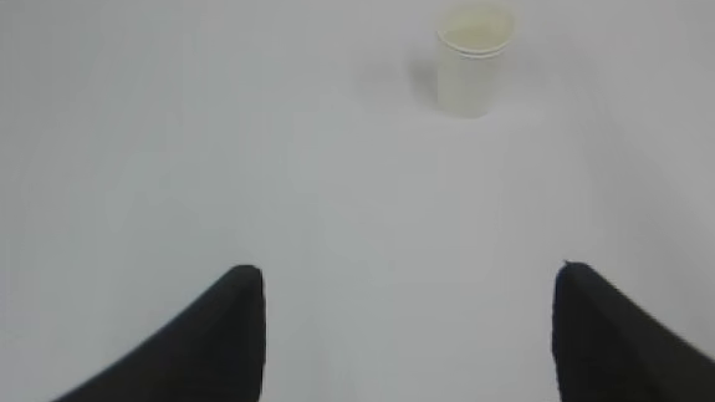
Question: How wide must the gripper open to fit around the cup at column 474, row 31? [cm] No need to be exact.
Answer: 6 centimeters

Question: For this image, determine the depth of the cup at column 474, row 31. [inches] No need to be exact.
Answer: 21 inches

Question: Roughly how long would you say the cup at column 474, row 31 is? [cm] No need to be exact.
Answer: 10 centimeters

